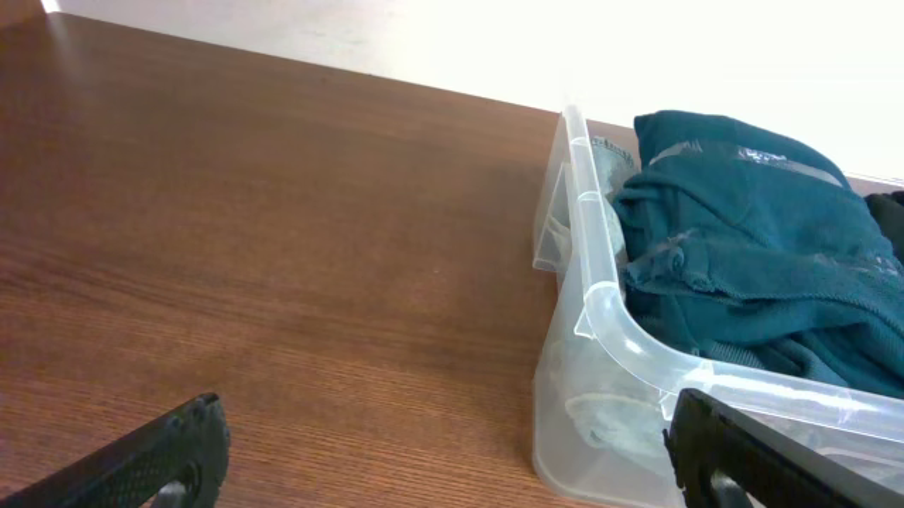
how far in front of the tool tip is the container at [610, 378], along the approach The container at [610, 378]: 5 centimetres.
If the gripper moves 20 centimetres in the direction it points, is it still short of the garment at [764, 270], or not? No.
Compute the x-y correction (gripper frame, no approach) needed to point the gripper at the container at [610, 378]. Go 5 centimetres right and 3 centimetres down.
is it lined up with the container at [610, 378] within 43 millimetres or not No.
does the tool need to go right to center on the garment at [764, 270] Yes.
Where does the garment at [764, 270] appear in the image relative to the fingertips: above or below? In the image, the garment at [764, 270] is above the fingertips.
